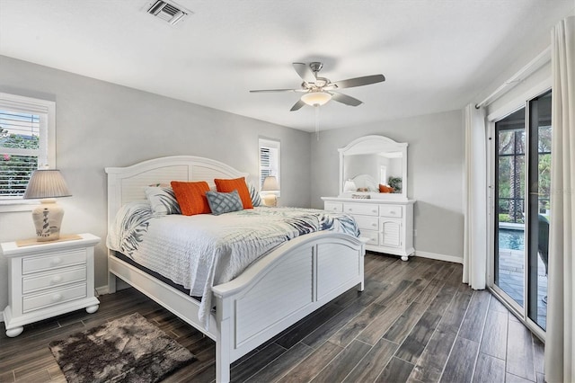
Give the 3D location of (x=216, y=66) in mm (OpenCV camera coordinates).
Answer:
(-707, -1257, 2748)

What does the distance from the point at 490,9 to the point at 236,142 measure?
3.58 m

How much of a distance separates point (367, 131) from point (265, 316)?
430cm

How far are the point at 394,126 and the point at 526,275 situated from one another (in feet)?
10.5

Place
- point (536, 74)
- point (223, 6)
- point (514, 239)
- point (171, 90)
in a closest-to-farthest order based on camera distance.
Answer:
1. point (223, 6)
2. point (536, 74)
3. point (514, 239)
4. point (171, 90)

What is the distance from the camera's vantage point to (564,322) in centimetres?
160

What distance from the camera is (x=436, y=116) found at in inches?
179

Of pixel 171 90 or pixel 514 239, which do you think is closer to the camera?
pixel 514 239

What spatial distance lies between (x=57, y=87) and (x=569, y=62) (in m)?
4.18

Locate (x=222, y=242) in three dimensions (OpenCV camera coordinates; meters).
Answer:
(-0.43, 0.34, 1.81)

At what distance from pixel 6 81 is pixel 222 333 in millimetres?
3053

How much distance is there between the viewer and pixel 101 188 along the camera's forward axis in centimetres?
313

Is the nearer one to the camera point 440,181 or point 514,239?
point 514,239

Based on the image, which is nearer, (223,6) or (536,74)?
(223,6)

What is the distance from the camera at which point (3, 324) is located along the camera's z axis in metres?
2.48

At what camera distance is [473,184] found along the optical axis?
10.6 ft

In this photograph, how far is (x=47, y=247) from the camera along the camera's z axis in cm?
240

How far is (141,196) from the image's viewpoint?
133 inches

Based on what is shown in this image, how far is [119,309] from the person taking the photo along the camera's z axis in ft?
9.02

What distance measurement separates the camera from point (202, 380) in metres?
1.75

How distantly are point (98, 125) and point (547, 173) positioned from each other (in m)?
4.37

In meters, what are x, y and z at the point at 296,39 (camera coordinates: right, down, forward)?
(0.08, -1.23, 2.21)

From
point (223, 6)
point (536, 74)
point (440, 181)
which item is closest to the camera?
point (223, 6)
